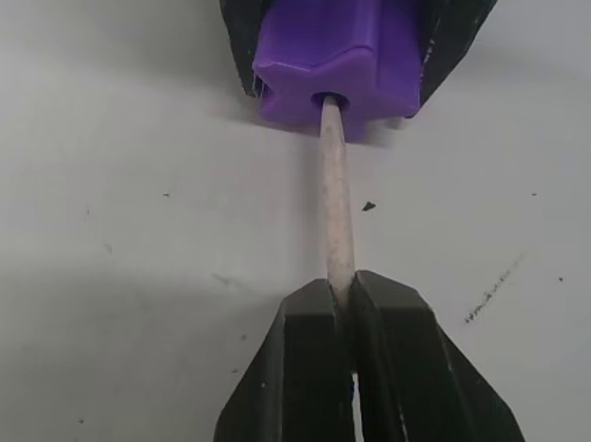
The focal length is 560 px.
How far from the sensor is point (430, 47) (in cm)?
10.7

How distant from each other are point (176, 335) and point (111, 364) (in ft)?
0.044

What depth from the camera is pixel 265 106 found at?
0.118 metres

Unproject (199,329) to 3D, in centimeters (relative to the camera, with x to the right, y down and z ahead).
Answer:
(-1.9, 2.2, 11.0)

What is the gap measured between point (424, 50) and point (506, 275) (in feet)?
0.170

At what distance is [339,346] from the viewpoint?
7.1cm

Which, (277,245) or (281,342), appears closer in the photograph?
(281,342)

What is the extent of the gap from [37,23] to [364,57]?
0.248 feet

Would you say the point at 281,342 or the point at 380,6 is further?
the point at 380,6

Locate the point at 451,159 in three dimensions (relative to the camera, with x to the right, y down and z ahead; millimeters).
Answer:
(36, -14, 128)

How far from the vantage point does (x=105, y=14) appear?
0.414 feet

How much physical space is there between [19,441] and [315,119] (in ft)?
0.281

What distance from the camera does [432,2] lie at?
105 millimetres

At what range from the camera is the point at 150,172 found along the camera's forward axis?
0.386 feet

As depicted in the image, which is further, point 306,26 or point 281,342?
point 306,26

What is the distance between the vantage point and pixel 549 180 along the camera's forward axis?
0.131 metres

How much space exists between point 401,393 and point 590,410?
0.077m

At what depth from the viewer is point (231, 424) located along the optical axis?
0.216 feet

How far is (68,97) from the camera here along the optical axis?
4.72 inches

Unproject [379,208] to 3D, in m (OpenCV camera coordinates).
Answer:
(0.018, -0.003, 0.123)
